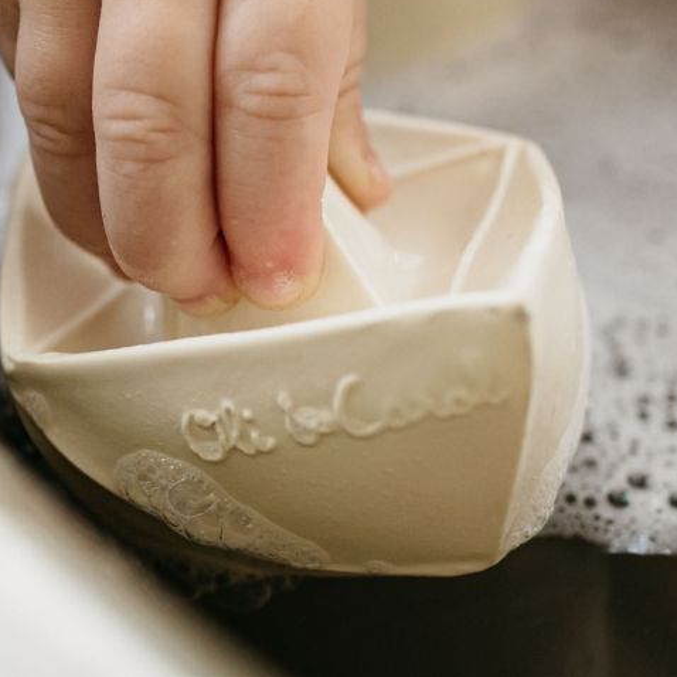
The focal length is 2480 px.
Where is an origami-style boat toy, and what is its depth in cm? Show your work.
Position in the image: (325, 374)
Edge pixels: (19, 410), (585, 339)
Size in the image = √((585 − 19)² + (410 − 339)²) = 570 px
Physical size ≈ 8.3 cm
Depth = focal length × physical size ÷ size in the image = 2480 × 8.3 ÷ 570 = 36.1 cm
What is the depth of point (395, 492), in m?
0.36
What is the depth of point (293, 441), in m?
0.35
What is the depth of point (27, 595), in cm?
26.9
